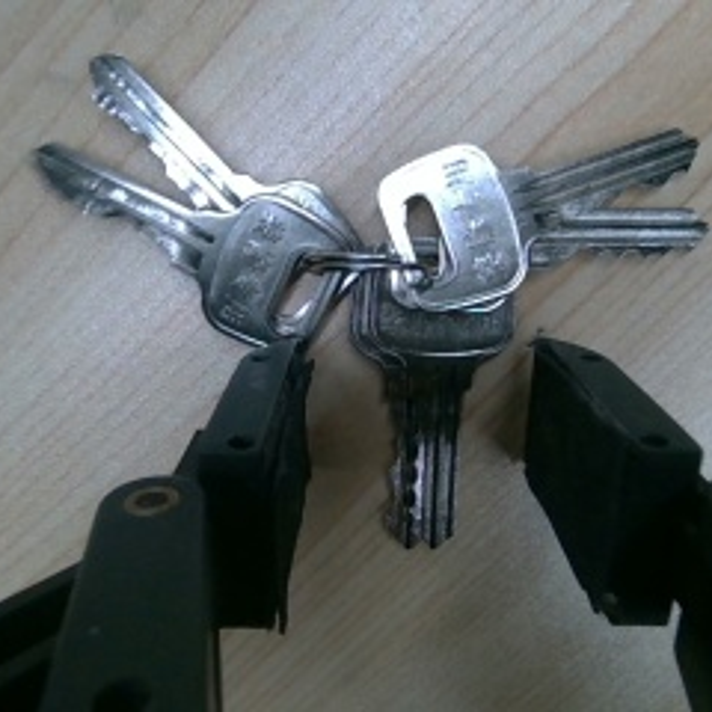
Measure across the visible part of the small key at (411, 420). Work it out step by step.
Real span ≈ 3.8 cm
Edge pixels: (390, 528), (433, 313)
Span in the image = √((433 - 390)² + (528 - 313)²) = 219 px
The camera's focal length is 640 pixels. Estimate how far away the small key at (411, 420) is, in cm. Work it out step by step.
Depth = focal length · real span / span in the image = 640 · 3.8 / 219 = 11.1 cm
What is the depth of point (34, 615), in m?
0.07
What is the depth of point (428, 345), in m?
0.10
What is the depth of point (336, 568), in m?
0.11
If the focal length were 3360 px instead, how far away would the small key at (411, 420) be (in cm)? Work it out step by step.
Depth = focal length · real span / span in the image = 3360 · 3.8 / 219 = 58.3 cm
